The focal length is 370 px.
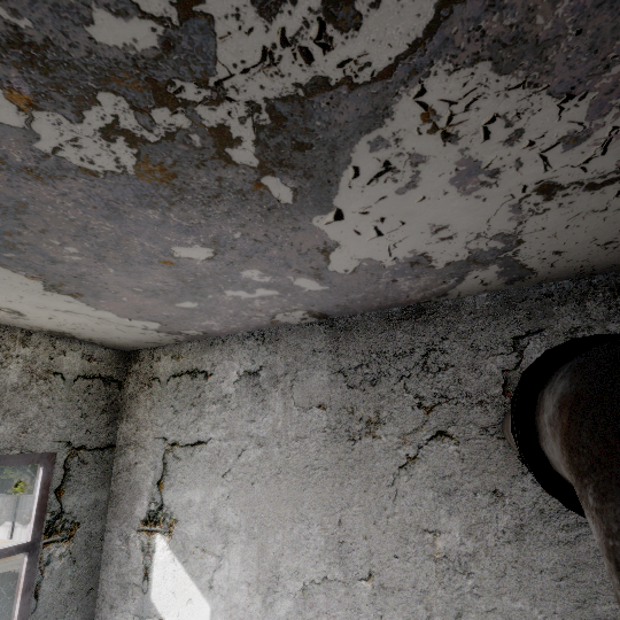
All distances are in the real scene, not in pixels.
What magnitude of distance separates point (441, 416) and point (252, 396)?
289 centimetres

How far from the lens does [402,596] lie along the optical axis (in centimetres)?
414

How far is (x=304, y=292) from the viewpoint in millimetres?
4616

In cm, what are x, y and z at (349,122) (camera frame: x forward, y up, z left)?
(217, 108, -24)

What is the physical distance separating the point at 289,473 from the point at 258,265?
3.09 meters

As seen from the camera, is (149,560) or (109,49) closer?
(109,49)

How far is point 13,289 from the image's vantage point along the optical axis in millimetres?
4406

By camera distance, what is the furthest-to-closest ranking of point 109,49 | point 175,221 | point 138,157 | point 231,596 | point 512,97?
point 231,596 > point 175,221 > point 138,157 > point 512,97 > point 109,49

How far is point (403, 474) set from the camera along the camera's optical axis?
4527 millimetres

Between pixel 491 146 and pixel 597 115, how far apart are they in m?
0.57

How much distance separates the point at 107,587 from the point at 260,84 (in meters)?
7.52

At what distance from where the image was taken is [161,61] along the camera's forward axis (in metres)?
1.85

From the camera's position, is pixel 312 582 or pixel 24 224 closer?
pixel 24 224

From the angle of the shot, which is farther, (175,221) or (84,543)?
(84,543)

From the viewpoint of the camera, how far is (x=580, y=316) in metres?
4.20

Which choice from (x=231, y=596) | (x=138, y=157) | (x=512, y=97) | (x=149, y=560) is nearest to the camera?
(x=512, y=97)

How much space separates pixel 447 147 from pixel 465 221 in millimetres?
959

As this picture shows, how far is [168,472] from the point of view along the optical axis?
20.0 ft

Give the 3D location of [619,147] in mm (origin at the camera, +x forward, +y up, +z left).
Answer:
(2338, 1062, -2032)

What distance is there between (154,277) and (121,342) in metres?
3.20

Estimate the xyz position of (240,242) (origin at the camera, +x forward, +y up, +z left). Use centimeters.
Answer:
(346, 61, 63)

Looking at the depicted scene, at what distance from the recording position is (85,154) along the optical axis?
2418mm

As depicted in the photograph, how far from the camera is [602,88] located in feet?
6.38
